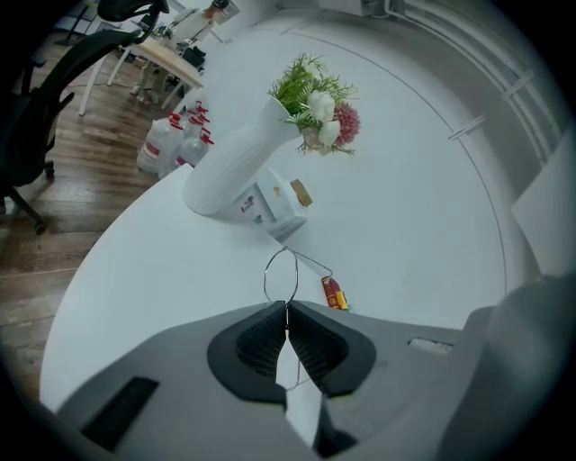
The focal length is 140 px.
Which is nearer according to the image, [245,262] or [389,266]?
[245,262]

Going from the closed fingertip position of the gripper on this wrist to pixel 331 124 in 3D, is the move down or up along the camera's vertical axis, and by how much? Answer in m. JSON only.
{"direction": "up", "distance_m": 0.201}

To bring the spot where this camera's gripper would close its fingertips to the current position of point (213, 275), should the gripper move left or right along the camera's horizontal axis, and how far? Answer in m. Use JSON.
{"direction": "left", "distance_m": 0.135}

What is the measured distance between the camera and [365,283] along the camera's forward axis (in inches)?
30.40

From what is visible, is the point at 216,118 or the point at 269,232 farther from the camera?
the point at 216,118

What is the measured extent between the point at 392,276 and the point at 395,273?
2.8cm

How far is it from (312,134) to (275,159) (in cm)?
91.6

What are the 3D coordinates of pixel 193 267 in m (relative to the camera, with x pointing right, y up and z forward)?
(-0.149, -0.057, 0.190)

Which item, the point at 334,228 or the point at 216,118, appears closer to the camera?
the point at 334,228

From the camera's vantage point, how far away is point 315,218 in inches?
34.82

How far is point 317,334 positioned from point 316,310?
19mm

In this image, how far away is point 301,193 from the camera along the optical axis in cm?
72.2

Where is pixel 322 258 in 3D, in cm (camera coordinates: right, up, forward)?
(23.6, -17.8, 87.2)

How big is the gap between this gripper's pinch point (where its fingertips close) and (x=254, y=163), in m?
0.202

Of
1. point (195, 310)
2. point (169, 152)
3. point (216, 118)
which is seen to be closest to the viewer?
point (195, 310)

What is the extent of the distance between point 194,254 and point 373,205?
90.6 centimetres

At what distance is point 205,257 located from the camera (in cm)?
21.9

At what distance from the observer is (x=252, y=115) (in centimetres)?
107.5

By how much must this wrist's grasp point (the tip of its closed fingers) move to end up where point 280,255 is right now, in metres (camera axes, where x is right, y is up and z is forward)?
(-0.031, -0.029, 0.365)

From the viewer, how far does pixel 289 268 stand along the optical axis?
0.478 meters

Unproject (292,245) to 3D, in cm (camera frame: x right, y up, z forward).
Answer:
(4.2, -9.4, 94.3)

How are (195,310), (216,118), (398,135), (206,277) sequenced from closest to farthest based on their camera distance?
(195,310), (206,277), (398,135), (216,118)

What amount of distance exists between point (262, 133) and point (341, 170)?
79.9 cm

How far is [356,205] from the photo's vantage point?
79.0cm

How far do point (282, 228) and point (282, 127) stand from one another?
59.0cm

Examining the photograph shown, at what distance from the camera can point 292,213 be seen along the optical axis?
2.058ft

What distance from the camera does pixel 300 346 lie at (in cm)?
8.7
